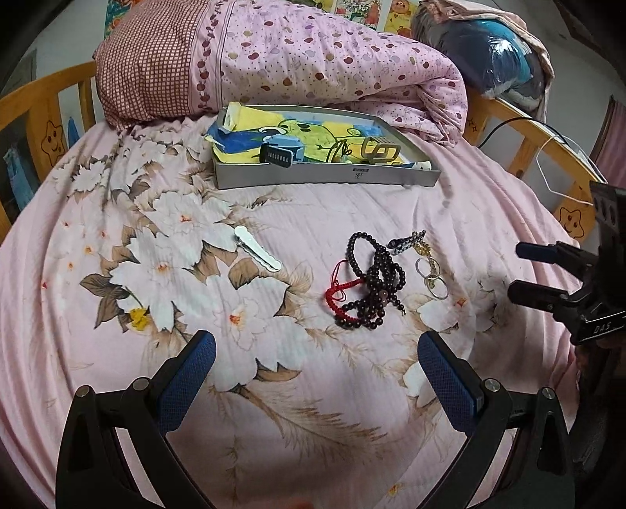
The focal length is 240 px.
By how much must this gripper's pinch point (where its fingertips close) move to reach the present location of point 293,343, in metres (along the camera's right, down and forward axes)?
(-0.014, 0.020, 0.026)

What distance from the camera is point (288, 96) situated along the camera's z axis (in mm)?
404

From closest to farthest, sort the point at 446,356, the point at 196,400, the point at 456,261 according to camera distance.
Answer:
the point at 446,356
the point at 196,400
the point at 456,261

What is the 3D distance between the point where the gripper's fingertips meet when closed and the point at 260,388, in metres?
0.054

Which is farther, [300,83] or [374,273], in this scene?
[300,83]

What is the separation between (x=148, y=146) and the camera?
30.6cm

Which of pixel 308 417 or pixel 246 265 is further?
pixel 246 265

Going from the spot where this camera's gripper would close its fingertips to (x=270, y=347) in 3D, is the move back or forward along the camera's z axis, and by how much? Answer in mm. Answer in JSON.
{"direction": "forward", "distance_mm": 22}

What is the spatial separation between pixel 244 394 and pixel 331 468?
0.072 m

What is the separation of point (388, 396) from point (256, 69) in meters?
0.508

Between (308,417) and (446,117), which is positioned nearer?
(308,417)

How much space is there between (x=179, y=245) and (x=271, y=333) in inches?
4.63

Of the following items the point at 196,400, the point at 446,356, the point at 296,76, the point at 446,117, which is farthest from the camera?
the point at 446,117

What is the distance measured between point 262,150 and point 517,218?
0.448m

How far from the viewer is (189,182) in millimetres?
255

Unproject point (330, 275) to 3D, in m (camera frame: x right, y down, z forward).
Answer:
(0.014, 0.010, 0.201)

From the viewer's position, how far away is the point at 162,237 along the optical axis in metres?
0.192

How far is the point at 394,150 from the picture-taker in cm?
34.0

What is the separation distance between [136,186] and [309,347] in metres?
0.278

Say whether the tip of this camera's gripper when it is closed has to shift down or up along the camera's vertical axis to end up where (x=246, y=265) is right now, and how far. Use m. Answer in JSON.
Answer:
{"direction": "up", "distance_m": 0.033}

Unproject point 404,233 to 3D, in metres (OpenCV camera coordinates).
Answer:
(0.103, -0.035, 0.260)

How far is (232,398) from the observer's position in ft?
0.410

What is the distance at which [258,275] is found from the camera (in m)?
0.189

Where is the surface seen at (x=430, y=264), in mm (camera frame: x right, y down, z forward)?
(125, 0, 237)

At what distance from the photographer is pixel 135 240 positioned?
0.185 metres

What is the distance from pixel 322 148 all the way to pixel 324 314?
296 millimetres

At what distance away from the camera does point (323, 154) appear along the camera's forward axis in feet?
1.159
